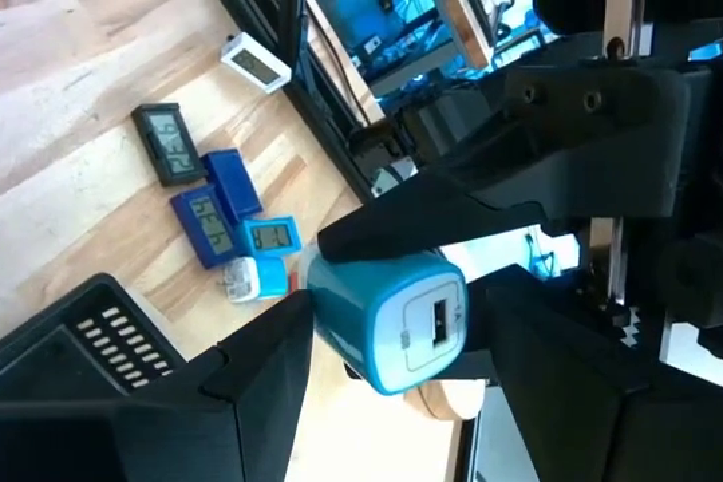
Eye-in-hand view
<question>How much do the fingers need to go left or right to get in line with the black basket at (90, 350)?</question>
<answer>177 millimeters left</answer>
<question>Does the TCP fall short of the black basket at (90, 350) after 50 millimeters along its heading? Answer yes or no.</question>
<answer>Yes</answer>
